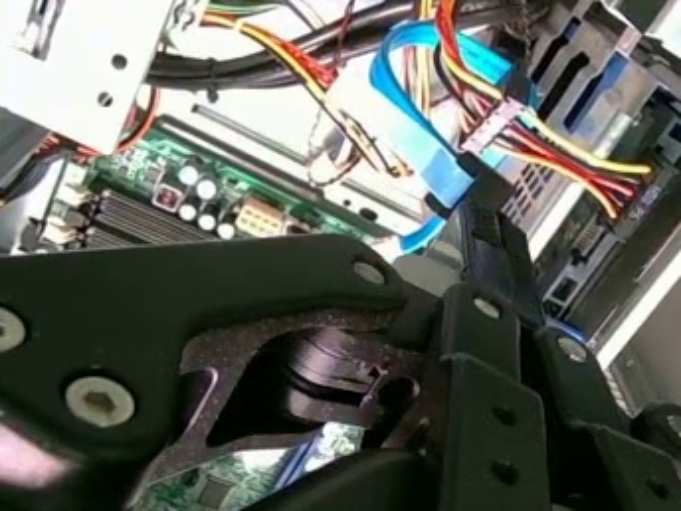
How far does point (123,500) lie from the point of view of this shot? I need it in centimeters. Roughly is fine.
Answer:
about 7 cm
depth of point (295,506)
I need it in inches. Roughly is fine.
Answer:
about 3 in
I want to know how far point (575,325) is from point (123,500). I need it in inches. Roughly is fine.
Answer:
about 7 in
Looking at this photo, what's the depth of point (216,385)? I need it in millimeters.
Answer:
about 99 mm
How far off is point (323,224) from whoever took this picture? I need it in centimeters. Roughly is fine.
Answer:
about 37 cm
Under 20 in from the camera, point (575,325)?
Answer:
yes
